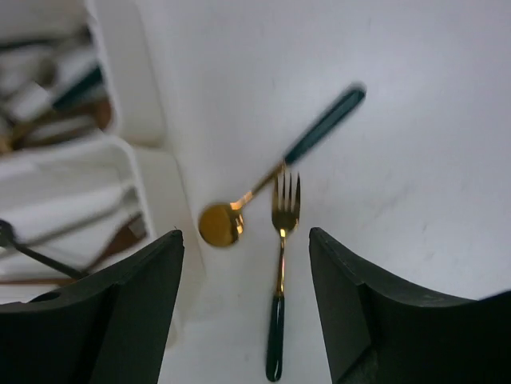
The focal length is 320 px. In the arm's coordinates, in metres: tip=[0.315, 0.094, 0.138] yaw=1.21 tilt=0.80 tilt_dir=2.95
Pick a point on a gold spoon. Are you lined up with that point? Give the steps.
Gold spoon: at (220, 222)
Going straight down, the gripper lands at: (275, 205)
Error right in the picture ≈ -0.045 m
Error up in the picture ≈ -0.014 m
Picture right, in the arm's axes = (cos(yaw), sin(yaw)) = (cos(1.21), sin(1.21)) = (0.353, 0.936)
Picture up, in the arm's axes = (-sin(yaw), cos(yaw)) = (-0.936, 0.353)
Move = error right · picture right + error up · picture up = -0.045 · (0.353, 0.936) + (-0.014) · (-0.936, 0.353) = (-0.003, -0.047) m
New position = tip + move = (0.315, 0.094) + (-0.003, -0.047) = (0.312, 0.047) m
Distance to move = √((-0.003)² + (-0.047)²) = 0.047 m
Lined up (within 0.02 m)? 0.047 ≥ 0.02, so no
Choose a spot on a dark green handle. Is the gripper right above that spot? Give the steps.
Dark green handle: at (352, 98)
Going straight down, the gripper lands at: (275, 205)
Error right in the picture ≈ 0.061 m
Error up in the picture ≈ 0.083 m
Picture right, in the arm's axes = (cos(yaw), sin(yaw)) = (cos(1.21), sin(1.21)) = (0.353, 0.936)
Picture up, in the arm's axes = (-sin(yaw), cos(yaw)) = (-0.936, 0.353)
Move = error right · picture right + error up · picture up = 0.061 · (0.353, 0.936) + 0.083 · (-0.936, 0.353) = (-0.056, 0.086) m
New position = tip + move = (0.315, 0.094) + (-0.056, 0.086) = (0.259, 0.180) m
Distance to move = √((-0.056)² + 0.086²) = 0.103 m
Lined up (within 0.02 m)? 0.103 ≥ 0.02, so no
